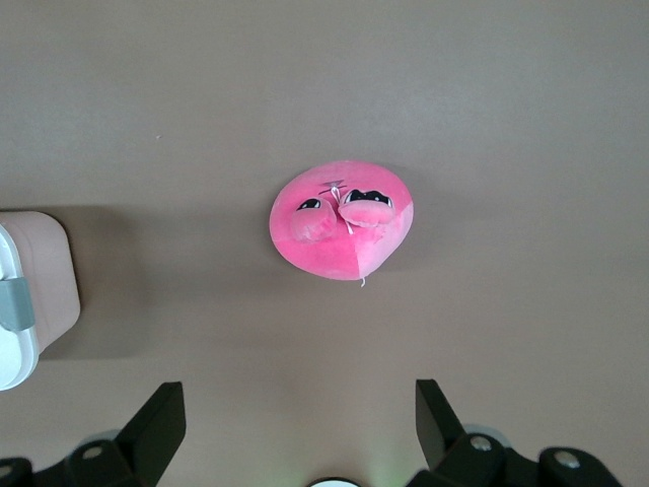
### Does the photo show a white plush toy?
No.

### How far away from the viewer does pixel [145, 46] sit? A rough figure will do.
About 54 centimeters.

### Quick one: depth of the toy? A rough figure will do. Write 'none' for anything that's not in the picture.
About 41 centimeters.

